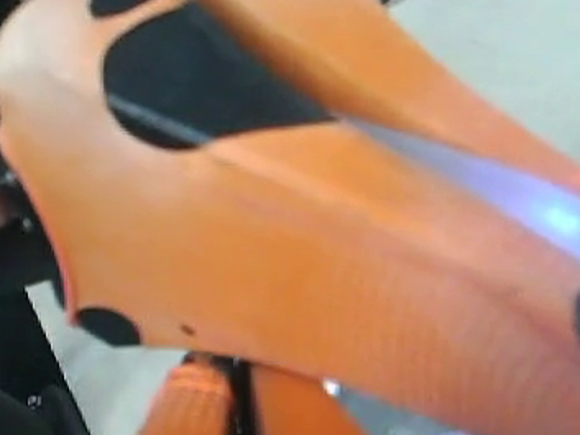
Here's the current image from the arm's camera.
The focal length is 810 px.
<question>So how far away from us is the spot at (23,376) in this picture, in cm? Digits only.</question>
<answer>61.4</answer>
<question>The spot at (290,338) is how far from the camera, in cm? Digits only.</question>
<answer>10.0</answer>
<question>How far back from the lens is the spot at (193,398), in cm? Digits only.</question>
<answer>9.6</answer>
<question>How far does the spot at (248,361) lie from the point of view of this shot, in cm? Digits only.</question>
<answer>10.5</answer>
